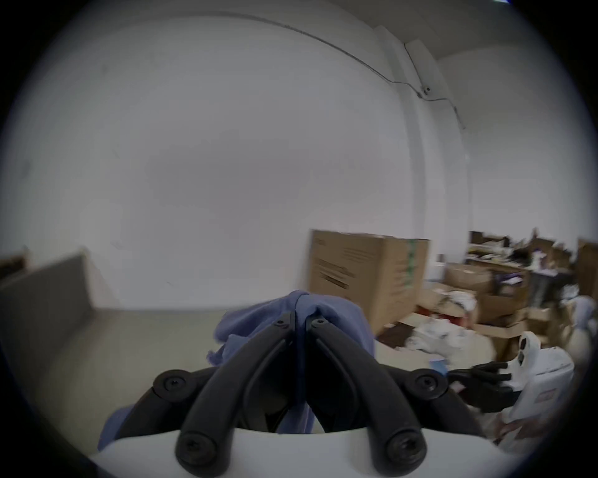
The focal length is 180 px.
**How far are the surface at (256,301) and the surface at (215,137) from each other (m)? Just the number.**
1.053

**Work out how far the surface at (237,220) is from the camera's viewpoint. Measure in m. Just the number.**
0.979

**Has the surface at (179,191) got more than 0.35 m of space between it and the camera?**
Yes.

**From the viewpoint of this shot, is the surface at (215,137) under 0.67 m away?**
No.

**Report the point-to-point distance between the surface at (225,272) and the surface at (237,220). Measure in m. Just the number.**
0.310

